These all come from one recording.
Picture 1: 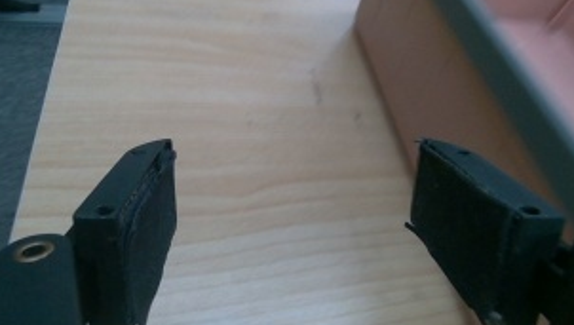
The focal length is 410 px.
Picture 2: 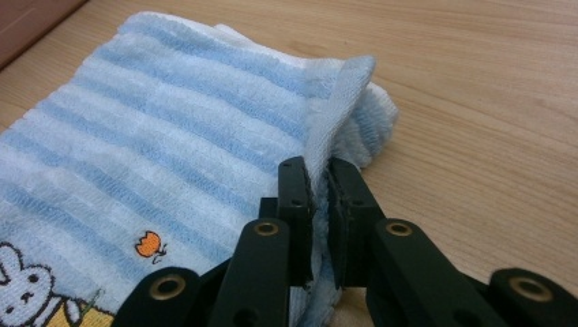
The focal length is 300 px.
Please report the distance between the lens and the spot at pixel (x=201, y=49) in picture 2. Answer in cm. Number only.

14

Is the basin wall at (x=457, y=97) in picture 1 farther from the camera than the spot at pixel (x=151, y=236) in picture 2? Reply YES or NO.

YES

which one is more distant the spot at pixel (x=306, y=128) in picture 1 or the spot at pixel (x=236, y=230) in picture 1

spot at pixel (x=306, y=128) in picture 1

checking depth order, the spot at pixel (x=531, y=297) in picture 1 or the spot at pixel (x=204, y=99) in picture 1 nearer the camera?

spot at pixel (x=531, y=297) in picture 1

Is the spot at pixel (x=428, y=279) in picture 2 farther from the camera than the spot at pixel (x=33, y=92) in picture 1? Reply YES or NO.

NO

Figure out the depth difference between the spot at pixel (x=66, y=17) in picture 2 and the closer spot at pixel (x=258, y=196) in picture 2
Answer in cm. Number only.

11

